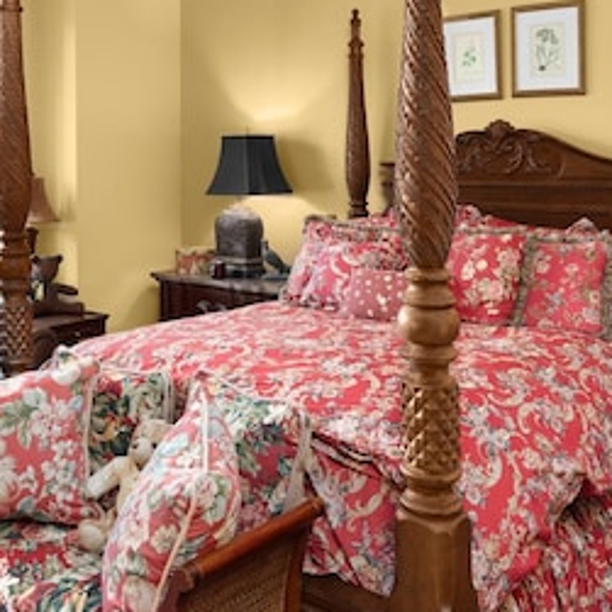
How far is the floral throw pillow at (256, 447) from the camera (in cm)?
205.7
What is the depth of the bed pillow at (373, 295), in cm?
348.4
